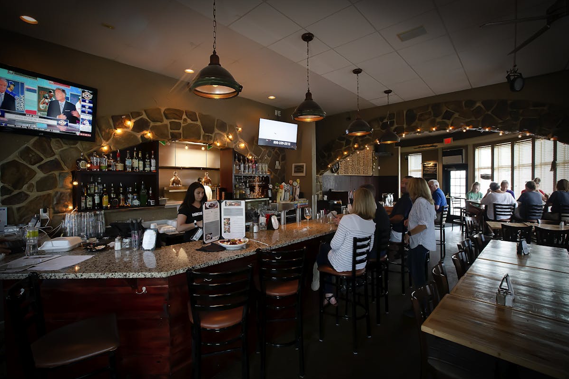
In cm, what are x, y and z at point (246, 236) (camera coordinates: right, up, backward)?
(-44, -54, -315)

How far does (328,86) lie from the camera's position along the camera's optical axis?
5.74 meters

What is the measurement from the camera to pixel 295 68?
477 cm

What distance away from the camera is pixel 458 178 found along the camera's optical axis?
11.0 m

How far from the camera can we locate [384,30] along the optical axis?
11.6ft

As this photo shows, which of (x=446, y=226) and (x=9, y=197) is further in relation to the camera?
(x=446, y=226)

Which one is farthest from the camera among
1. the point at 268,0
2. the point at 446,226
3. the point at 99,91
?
the point at 446,226

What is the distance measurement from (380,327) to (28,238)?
11.8 ft

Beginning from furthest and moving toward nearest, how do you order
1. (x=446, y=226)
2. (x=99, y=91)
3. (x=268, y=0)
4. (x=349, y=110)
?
(x=446, y=226) → (x=349, y=110) → (x=99, y=91) → (x=268, y=0)

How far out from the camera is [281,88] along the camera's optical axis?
5.80 metres

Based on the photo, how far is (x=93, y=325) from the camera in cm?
190

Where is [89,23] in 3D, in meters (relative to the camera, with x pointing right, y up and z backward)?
(-2.42, 2.06, -3.37)

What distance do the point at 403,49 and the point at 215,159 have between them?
4468 mm

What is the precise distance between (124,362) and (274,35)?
3912 mm

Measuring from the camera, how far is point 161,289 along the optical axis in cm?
208

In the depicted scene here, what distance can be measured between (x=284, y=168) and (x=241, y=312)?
568 cm

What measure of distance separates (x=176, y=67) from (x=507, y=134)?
10.1 meters

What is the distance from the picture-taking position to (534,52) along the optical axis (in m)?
4.22

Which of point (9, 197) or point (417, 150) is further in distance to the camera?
point (417, 150)

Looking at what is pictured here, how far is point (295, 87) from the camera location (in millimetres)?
5727

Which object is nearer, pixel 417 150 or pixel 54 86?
pixel 54 86

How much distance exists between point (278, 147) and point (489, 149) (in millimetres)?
8072

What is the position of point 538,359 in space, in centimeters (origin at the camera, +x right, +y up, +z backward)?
(118, -79, -126)
